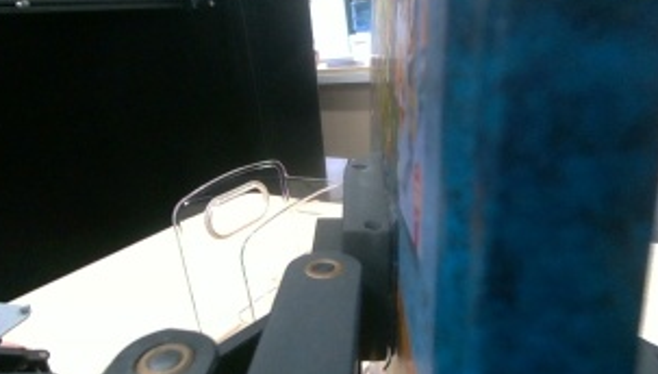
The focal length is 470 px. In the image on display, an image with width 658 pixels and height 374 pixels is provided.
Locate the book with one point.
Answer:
[539, 159]

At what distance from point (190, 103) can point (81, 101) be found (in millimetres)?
373

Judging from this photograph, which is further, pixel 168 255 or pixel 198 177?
pixel 198 177

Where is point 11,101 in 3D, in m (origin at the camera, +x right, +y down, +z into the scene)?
(-0.844, -0.230, 1.293)

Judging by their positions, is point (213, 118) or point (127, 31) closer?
point (127, 31)

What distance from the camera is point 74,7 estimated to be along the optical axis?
135.3 centimetres

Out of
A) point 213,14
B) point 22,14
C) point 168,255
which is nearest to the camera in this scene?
point 168,255

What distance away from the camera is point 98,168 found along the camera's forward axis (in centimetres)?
149.5

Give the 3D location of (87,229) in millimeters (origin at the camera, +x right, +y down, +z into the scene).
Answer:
(-733, 127, 1490)

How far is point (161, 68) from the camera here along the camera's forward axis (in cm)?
161.4

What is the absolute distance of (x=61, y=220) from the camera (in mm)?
1427

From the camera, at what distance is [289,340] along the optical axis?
0.203ft

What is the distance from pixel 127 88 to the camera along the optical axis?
1533 mm

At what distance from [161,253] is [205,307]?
8.41 inches

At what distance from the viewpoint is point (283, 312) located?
6.7 cm

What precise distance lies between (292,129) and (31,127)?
2.960 feet

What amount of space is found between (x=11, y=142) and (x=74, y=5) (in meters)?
0.418

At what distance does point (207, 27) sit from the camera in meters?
1.718
